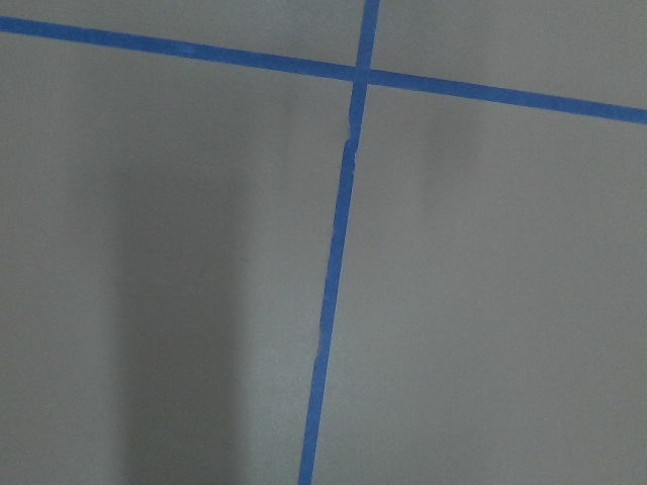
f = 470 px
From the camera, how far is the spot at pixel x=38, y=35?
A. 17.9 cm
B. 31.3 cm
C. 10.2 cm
B
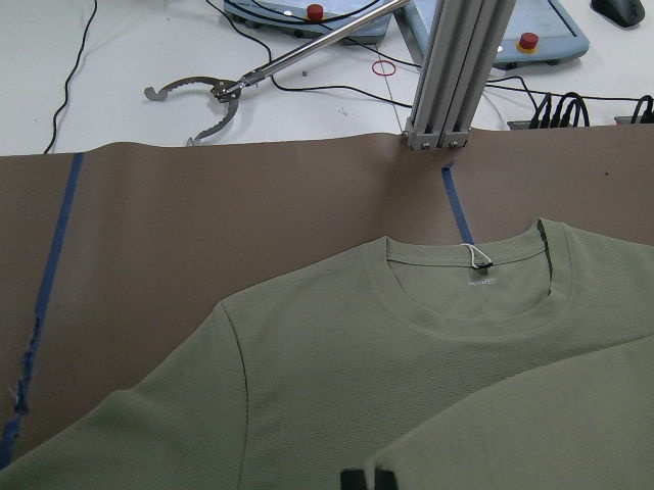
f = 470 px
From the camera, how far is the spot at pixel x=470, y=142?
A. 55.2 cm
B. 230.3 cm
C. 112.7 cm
A
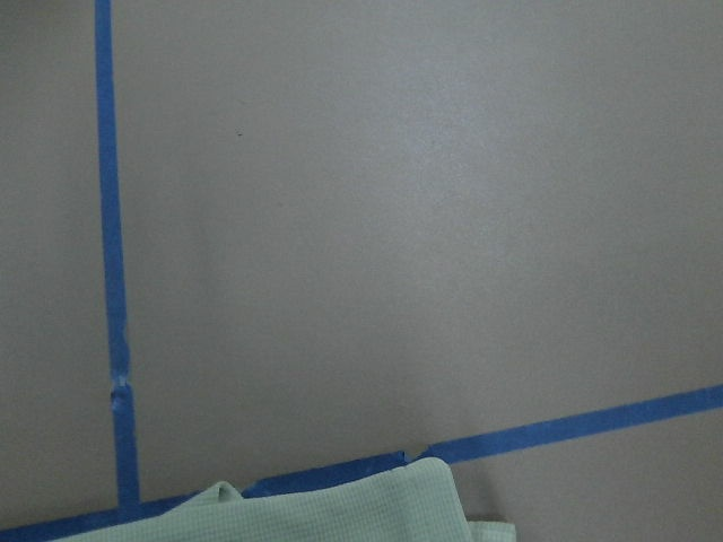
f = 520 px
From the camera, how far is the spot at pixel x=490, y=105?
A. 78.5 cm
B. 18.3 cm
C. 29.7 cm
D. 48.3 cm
C
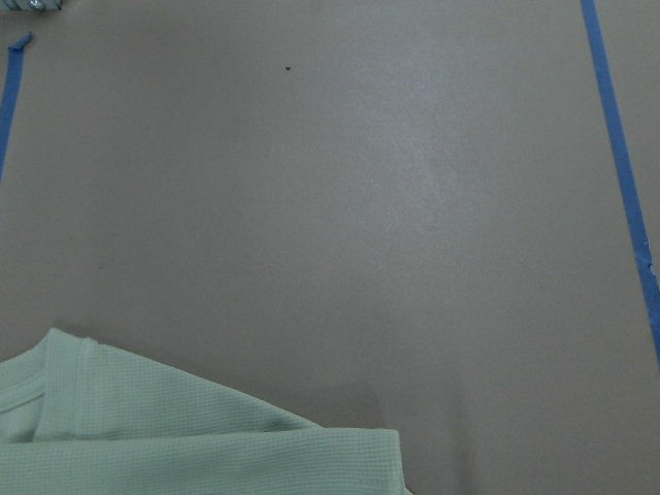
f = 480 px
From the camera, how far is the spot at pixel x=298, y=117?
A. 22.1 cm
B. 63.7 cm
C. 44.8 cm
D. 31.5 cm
D
